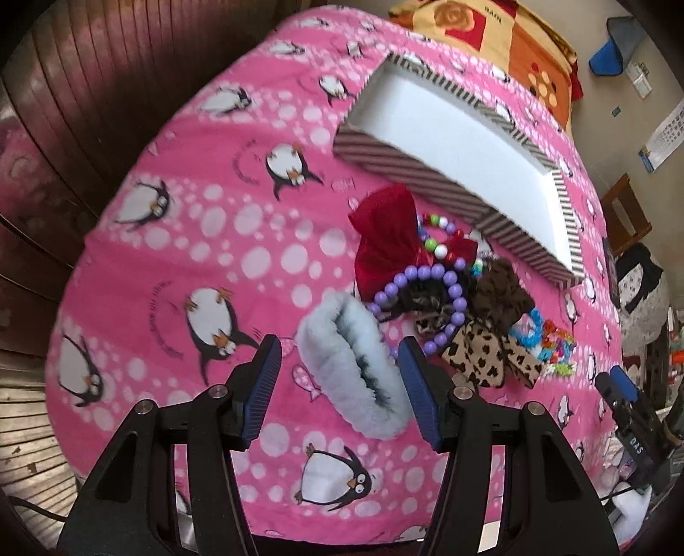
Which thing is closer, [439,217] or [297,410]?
[297,410]

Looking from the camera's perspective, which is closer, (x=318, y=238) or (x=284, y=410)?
(x=284, y=410)

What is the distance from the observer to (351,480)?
137 mm

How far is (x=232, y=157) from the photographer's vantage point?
184mm

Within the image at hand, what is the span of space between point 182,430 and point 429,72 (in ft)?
1.42

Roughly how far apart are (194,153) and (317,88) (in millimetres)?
152

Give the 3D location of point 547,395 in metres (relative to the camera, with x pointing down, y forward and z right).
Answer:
(0.126, 0.200, 0.229)

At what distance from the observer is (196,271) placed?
0.500ft

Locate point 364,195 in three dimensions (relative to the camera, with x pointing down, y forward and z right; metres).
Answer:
(-0.069, 0.206, 0.021)

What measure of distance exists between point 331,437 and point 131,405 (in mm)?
132

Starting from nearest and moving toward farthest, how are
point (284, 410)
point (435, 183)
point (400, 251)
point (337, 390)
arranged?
point (337, 390), point (284, 410), point (400, 251), point (435, 183)

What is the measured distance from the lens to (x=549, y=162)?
29.9 centimetres

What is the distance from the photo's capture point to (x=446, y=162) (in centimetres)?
24.8

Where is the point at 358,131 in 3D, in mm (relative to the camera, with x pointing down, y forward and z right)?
(-113, 178, 15)

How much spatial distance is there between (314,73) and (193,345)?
0.30 metres

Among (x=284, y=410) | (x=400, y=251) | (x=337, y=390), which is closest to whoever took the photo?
(x=337, y=390)

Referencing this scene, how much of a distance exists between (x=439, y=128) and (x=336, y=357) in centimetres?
29.4

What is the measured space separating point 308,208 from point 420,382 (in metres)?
0.14

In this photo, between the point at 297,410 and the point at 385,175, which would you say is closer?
the point at 297,410

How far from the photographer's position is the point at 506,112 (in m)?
0.35

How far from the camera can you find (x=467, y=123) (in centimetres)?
29.4

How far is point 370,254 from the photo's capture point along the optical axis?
0.17m

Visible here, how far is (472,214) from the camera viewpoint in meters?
0.21
